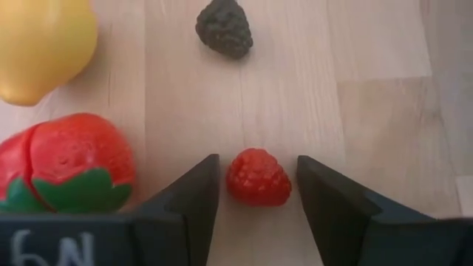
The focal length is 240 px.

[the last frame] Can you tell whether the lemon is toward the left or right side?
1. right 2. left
2
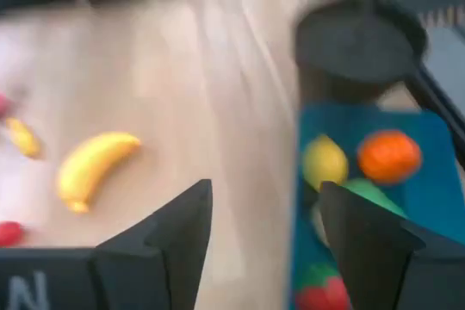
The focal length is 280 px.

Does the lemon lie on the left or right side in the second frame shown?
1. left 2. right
2
